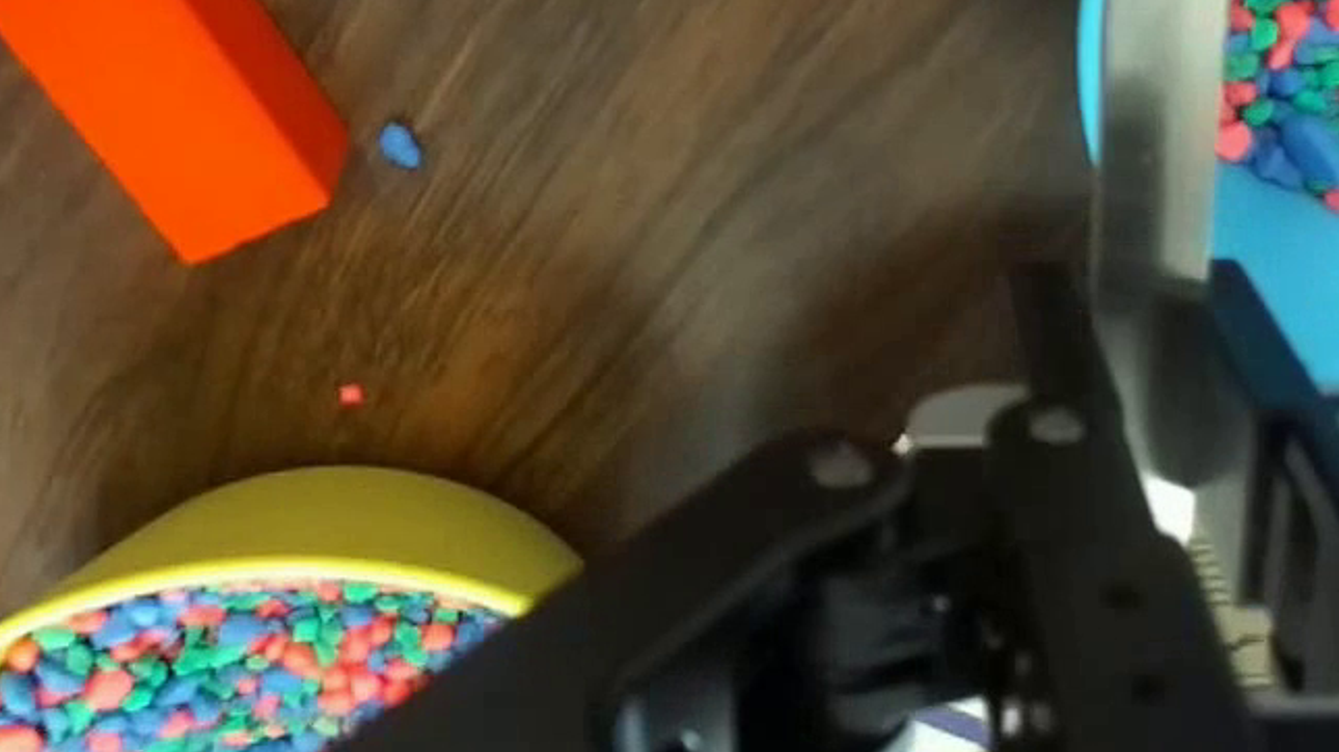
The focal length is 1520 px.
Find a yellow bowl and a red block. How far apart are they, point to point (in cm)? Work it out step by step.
Yellow bowl: at (329, 524), depth ≈ 27.3 cm
Red block: at (165, 65), depth ≈ 25.2 cm
Gap in the image plane ≈ 8.3 cm
Depth gap = 27.3 - 25.2 = 2.1 cm
Total distance = sqrt(gap in the image plane^2 + depth gap^2) = sqrt(8.3^2 + 2.1^2) = 8.6 cm
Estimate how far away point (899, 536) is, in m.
0.118
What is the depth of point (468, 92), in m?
0.297
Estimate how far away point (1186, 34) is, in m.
0.152
